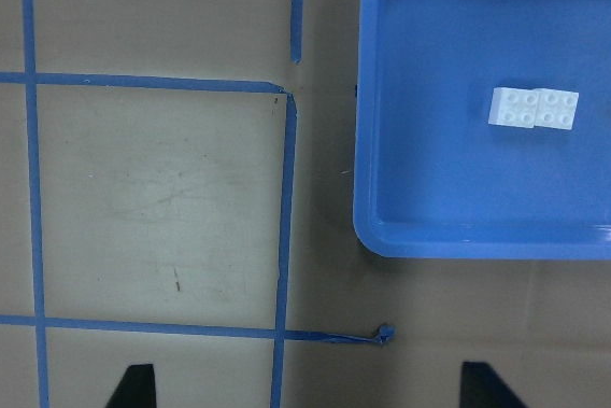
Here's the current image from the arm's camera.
claw alignment to the white block at pixel (513, 106) ... Right: 0.193 m, up: 0.098 m.
the blue tray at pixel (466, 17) relative offset (hand frame) ... Right: 0.155 m, up: 0.175 m, forward: 0.297 m.
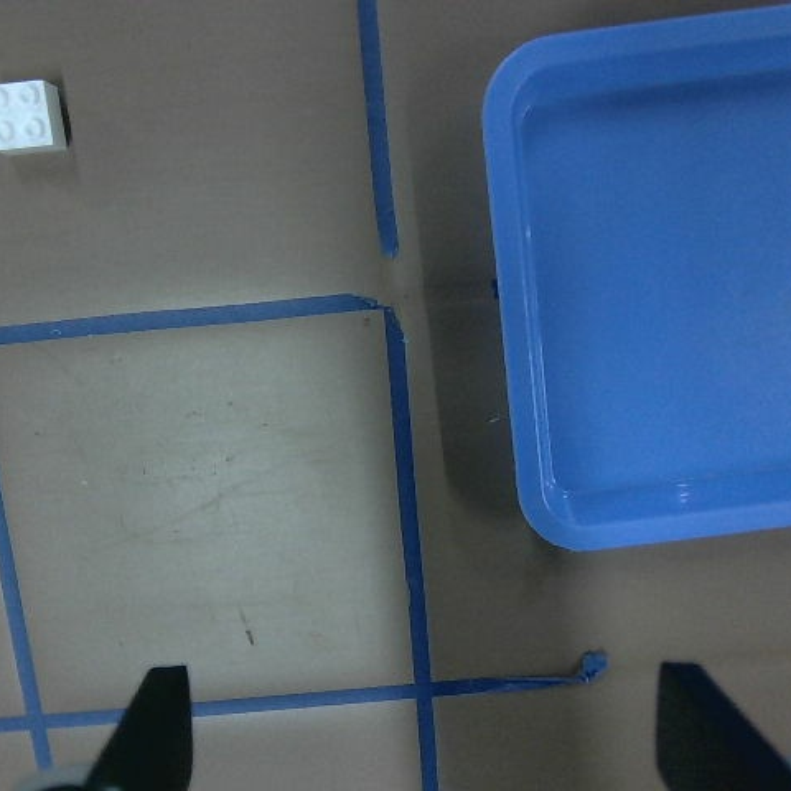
claw alignment to the white block ... Left: 0.188 m, up: 0.170 m.
the blue tray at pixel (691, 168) relative offset (hand frame) ... Right: 0.158 m, up: 0.151 m, forward: 0.267 m.
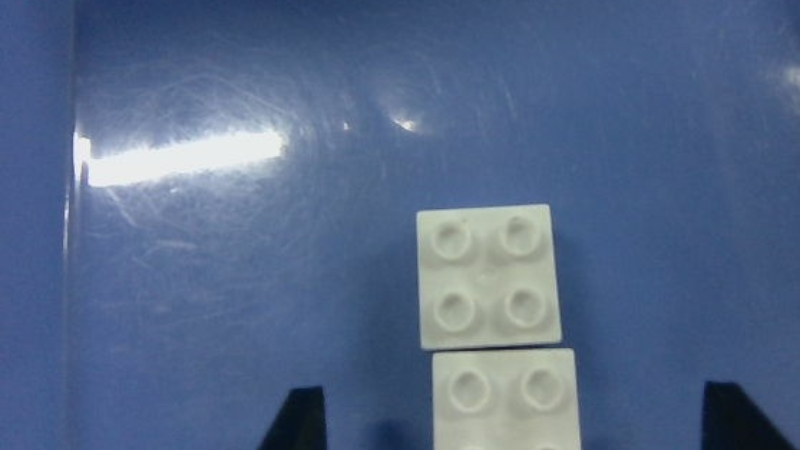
claw alignment to the blue tray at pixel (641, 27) ... Right: 0.041 m, up: 0.093 m.
